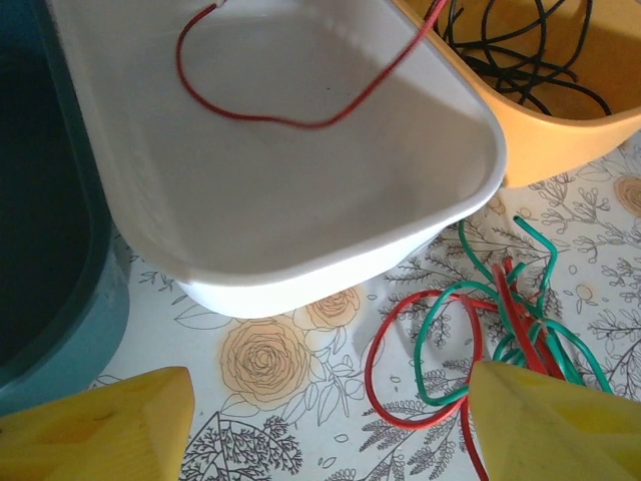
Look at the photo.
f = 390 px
Operator: If every pixel's y were replaced by height minus y, which side would the teal bin at (63, 283) land on, left or right?
Options: right | left
Robot: left
Operator: In a left-right mirrored copy of this photo, which side shows the teal bin at (63, 283), right or left?
Options: right | left
Robot: right
